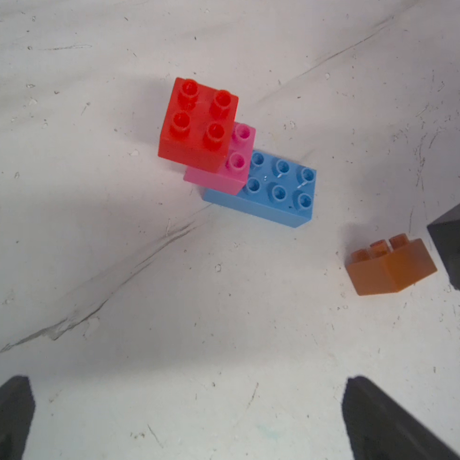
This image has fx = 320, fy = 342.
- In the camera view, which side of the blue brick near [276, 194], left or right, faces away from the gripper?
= right
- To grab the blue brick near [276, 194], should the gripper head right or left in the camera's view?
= right
